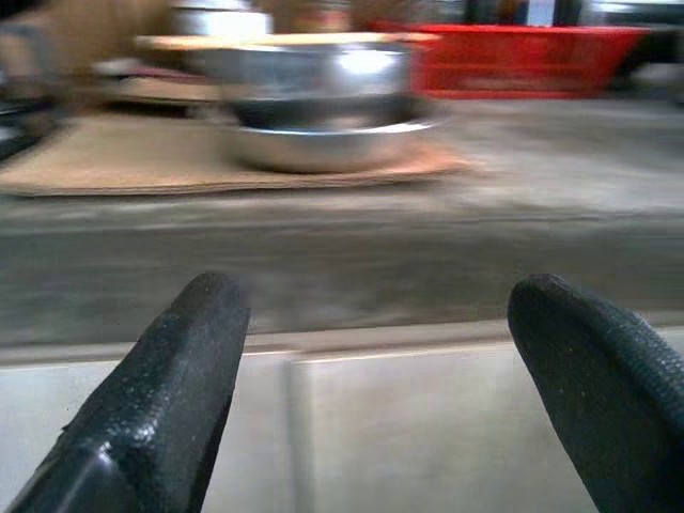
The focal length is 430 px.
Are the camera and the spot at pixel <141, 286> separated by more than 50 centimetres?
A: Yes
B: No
B

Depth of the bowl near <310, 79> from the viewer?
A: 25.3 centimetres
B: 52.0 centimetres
A

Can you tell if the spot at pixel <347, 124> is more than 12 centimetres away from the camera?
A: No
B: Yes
B

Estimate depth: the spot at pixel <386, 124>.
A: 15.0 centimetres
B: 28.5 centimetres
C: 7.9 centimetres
B

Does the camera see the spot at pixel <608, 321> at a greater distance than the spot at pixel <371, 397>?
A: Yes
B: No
B

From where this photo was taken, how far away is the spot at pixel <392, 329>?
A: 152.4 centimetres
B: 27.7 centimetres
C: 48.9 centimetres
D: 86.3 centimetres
B

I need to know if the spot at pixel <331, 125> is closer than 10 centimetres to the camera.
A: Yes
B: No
B

